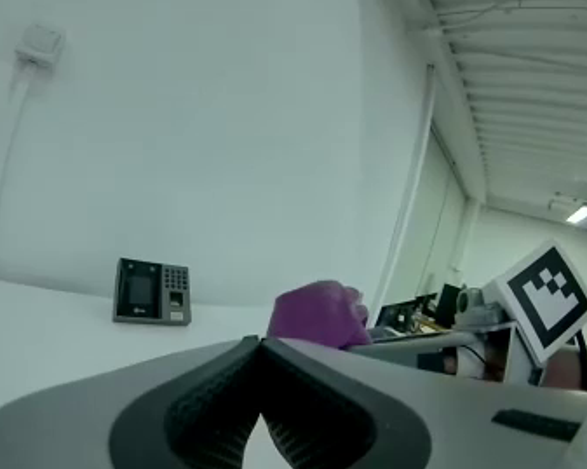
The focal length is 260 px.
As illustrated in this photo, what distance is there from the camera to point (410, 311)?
3272mm

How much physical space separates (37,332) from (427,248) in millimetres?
3884

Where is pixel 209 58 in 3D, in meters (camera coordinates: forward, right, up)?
(0.608, -0.219, 0.485)

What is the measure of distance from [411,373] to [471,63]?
286.7 centimetres

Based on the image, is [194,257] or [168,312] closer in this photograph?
[168,312]

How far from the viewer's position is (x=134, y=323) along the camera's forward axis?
449 millimetres

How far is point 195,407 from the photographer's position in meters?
0.067

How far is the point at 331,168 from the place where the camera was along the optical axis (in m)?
1.128

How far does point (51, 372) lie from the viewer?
252 millimetres

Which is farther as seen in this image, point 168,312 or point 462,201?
point 462,201

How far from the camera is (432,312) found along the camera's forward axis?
3812 mm

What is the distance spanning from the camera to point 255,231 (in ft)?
2.930

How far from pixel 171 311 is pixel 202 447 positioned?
48.9 cm

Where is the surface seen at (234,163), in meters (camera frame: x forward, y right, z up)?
(0.761, -0.177, 0.217)

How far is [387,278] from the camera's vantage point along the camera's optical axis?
1.902m

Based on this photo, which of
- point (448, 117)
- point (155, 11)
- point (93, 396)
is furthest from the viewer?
point (448, 117)

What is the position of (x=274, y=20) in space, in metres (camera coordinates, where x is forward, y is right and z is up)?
(0.717, -0.044, 0.710)

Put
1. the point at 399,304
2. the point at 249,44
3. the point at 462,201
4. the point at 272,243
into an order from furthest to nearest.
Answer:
the point at 462,201 → the point at 399,304 → the point at 272,243 → the point at 249,44

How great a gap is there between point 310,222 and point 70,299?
89.0cm

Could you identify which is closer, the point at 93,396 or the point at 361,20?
the point at 93,396

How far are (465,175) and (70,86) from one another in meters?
5.018

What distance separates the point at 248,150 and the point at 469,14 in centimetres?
196.9

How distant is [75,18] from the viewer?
346mm
